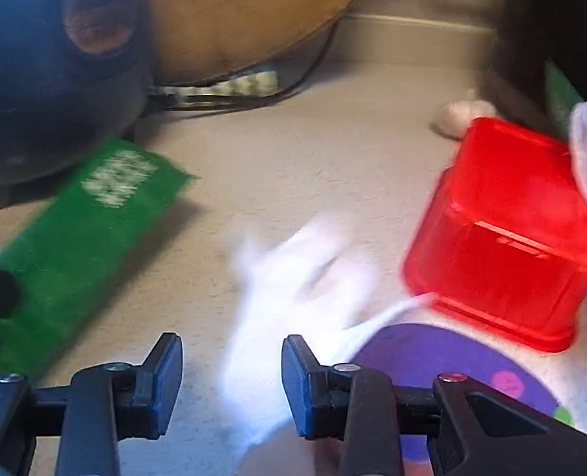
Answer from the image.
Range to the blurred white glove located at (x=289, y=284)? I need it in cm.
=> 27.1 centimetres
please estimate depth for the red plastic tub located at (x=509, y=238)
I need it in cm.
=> 23.4 centimetres
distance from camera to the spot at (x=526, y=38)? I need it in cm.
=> 40.7 centimetres
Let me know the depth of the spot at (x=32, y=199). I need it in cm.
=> 31.1 centimetres
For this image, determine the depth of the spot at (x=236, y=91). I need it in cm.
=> 42.8 centimetres
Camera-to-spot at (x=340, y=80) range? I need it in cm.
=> 52.8 centimetres
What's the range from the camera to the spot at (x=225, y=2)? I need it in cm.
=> 40.0 centimetres
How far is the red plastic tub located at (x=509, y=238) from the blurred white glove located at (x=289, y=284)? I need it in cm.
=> 12.1 centimetres
